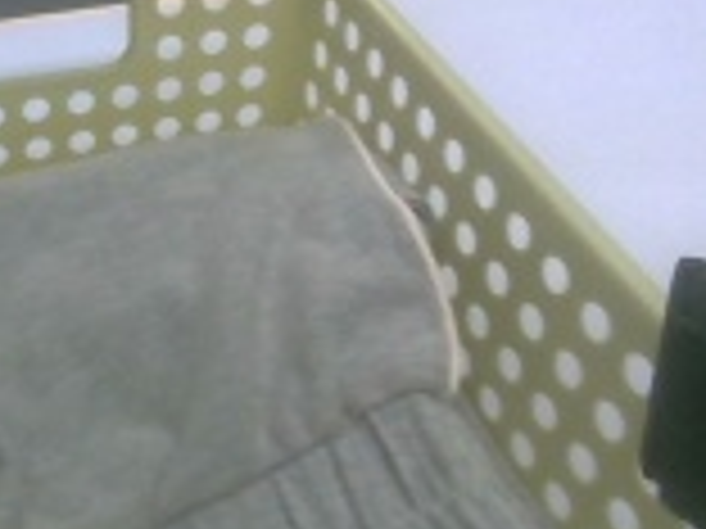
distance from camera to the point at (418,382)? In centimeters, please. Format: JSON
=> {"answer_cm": 23.2}
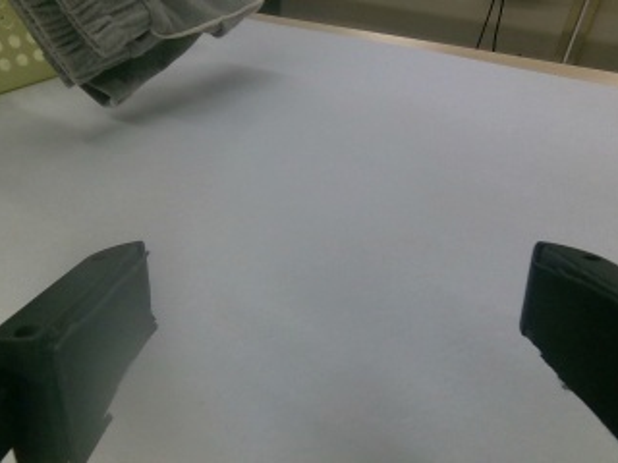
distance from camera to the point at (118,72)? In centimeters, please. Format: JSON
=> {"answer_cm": 27.9}
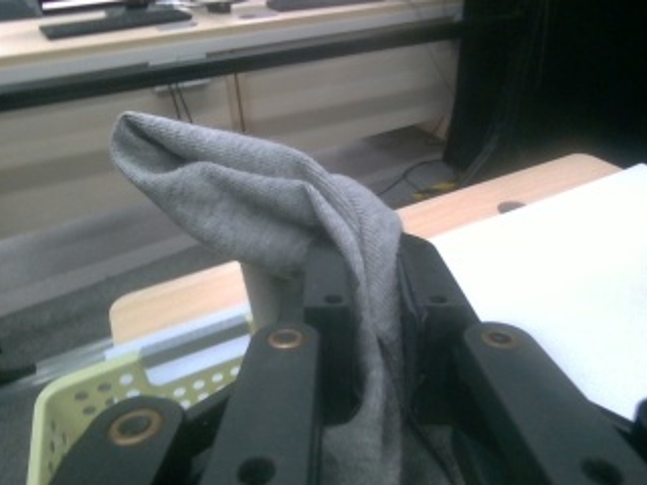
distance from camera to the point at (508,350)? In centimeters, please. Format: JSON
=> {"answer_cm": 6.9}
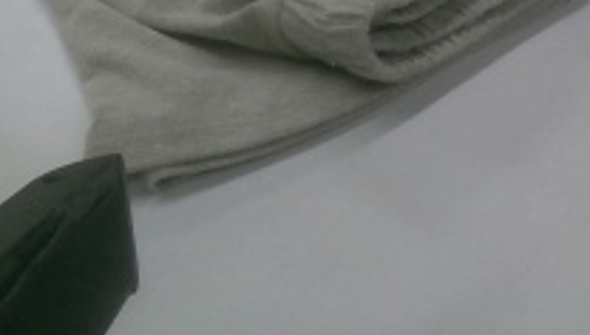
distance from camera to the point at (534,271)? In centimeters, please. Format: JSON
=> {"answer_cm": 17.3}
